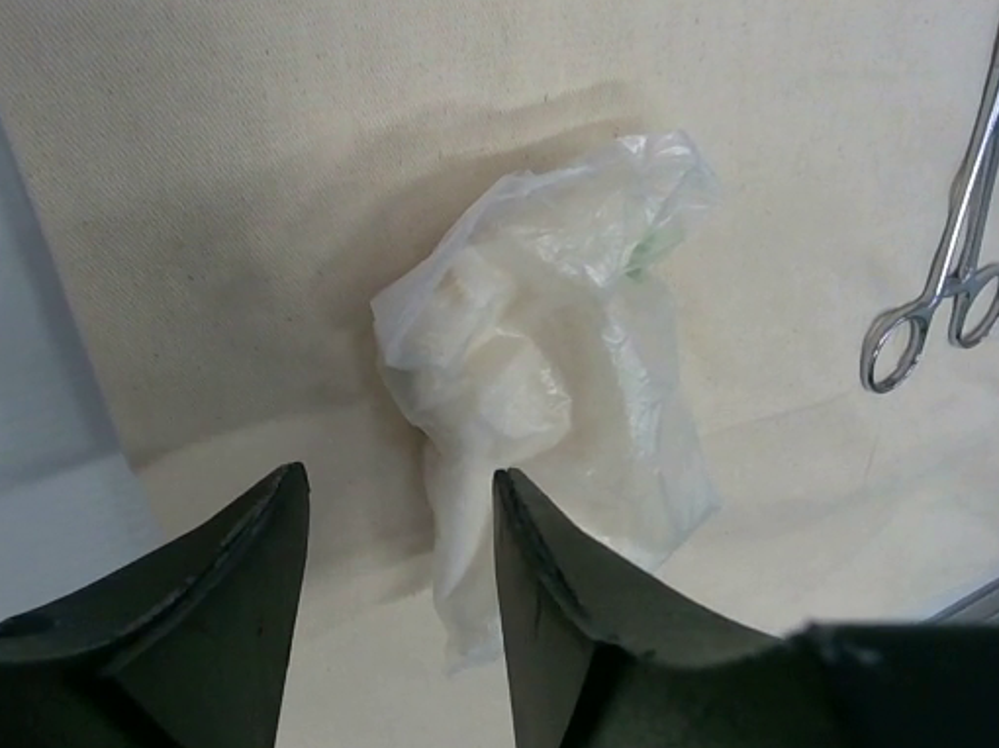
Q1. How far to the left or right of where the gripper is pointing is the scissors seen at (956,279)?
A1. right by 18.0 centimeters

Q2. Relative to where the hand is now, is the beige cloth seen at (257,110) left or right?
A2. left

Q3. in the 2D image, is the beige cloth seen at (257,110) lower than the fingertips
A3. no

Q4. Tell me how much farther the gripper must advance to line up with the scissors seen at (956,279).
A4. 11.3 centimeters

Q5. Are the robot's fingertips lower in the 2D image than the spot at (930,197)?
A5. yes

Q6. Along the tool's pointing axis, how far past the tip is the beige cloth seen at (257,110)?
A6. 4.3 centimeters

